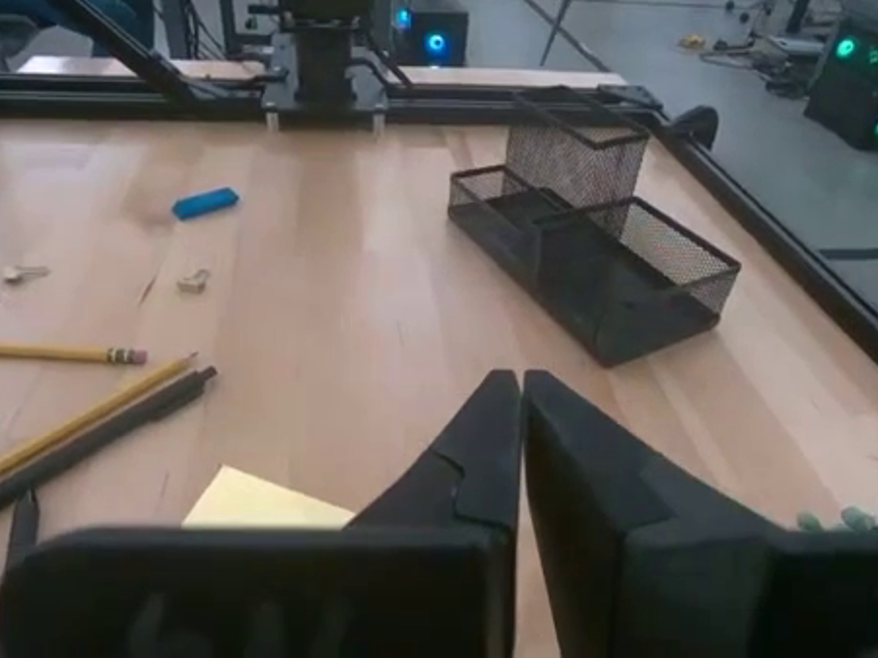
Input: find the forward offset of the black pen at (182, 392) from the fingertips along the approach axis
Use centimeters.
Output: 21
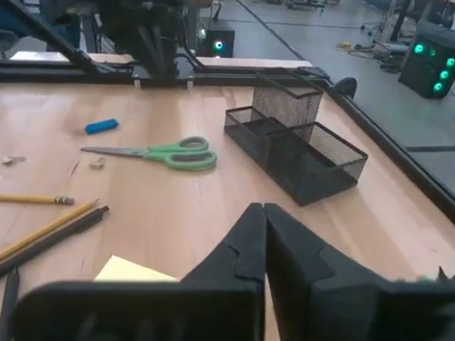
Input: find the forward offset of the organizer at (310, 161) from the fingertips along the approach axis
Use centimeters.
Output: 36
